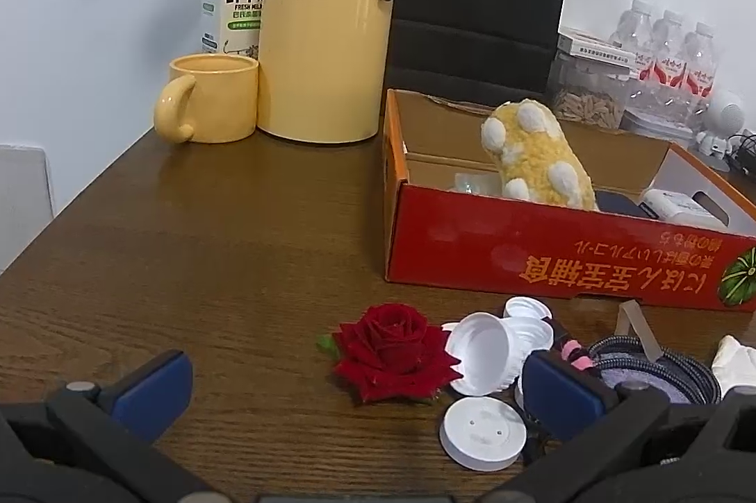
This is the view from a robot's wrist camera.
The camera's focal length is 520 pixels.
What does the rose measure across? Answer in inches.
2.0 inches

Which one is more in the foreground, the caps or the yellow thermos?
The caps

From the box at (570, 249), how far is the wooden table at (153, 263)? Answer in inches.
10.7 inches

